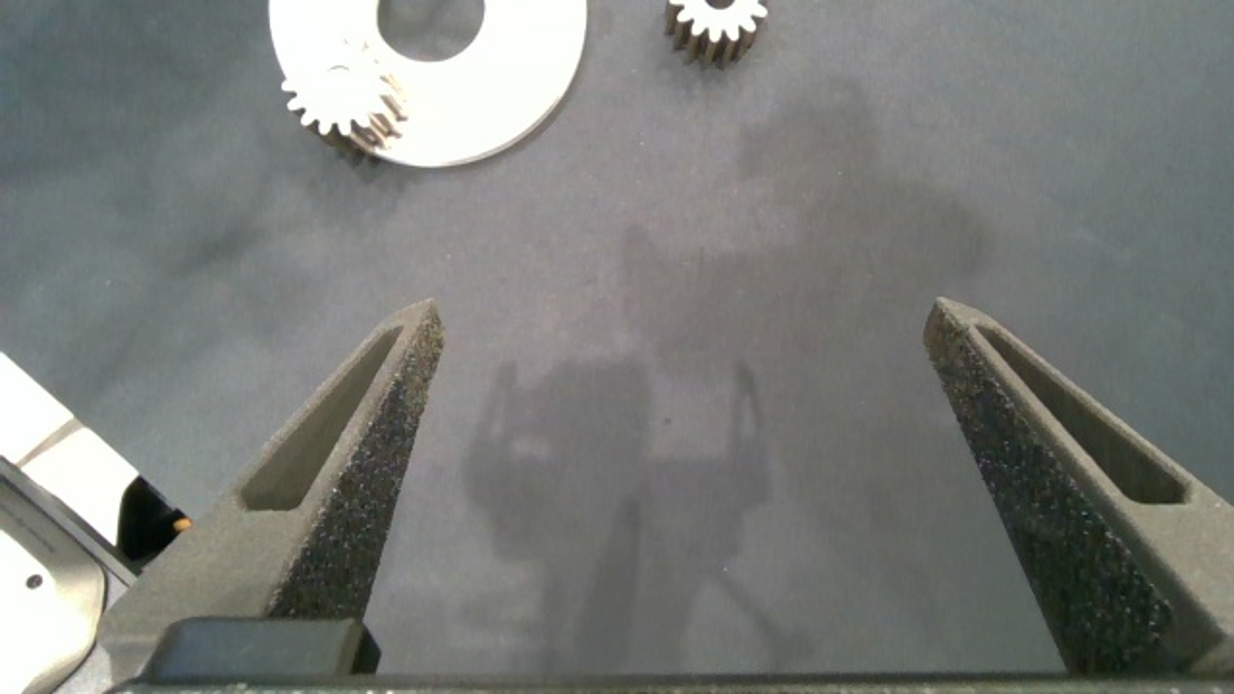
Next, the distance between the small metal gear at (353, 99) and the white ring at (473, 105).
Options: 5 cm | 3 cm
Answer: 5 cm
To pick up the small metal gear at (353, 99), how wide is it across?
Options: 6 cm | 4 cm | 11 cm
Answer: 4 cm
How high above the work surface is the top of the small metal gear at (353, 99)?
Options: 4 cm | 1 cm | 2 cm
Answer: 4 cm
